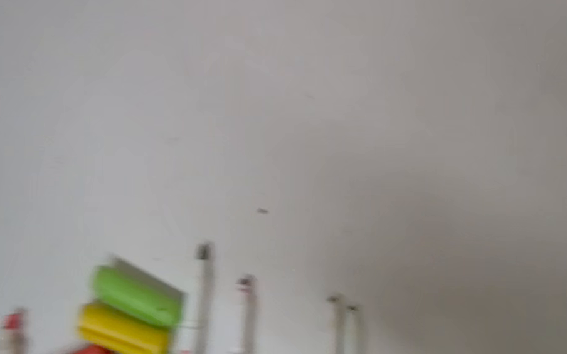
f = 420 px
How much distance lies between point (247, 234) and point (84, 299), point to point? Answer in inches. No need to be exact.
Answer: 3 inches.
Estimate, in the real 3D scene, the distance from point (105, 342) to point (547, 291). Answer in inches. No need to be exact.
Answer: 8 inches.
Estimate the camera's range to point (256, 111). Answer in inches. No need to be exact.
Answer: 9 inches.
In this picture, how far from the camera is point (127, 218)? Answer in inches. No need to be exact.
Answer: 8 inches.
